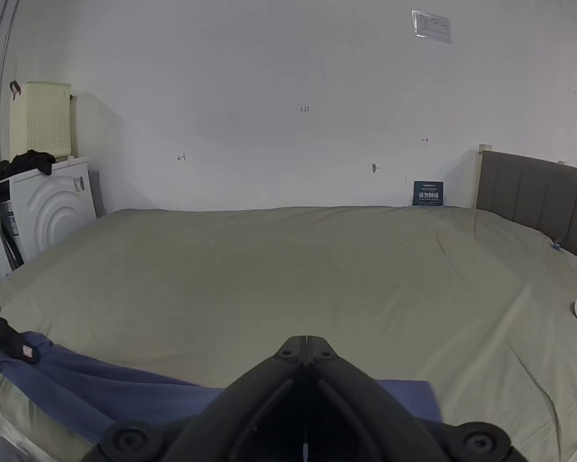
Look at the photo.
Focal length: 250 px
how far away is the surface at 145,282 from the surface at 190,179
=> 32.1 inches
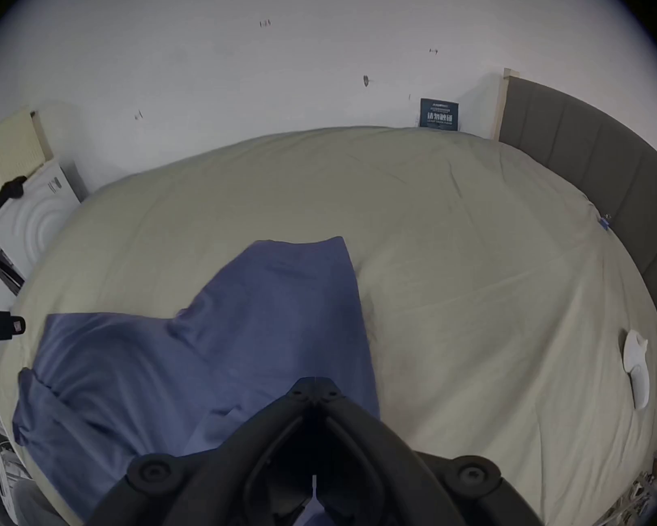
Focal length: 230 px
how far away is the surface at 181,278 from the surface at 332,199
=> 10.5 inches
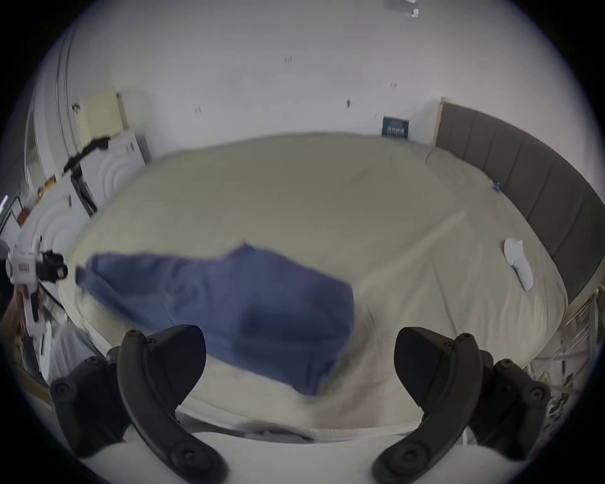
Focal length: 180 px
how far away is the surface at 370,236 from the surface at 328,261
=> 3.7 inches
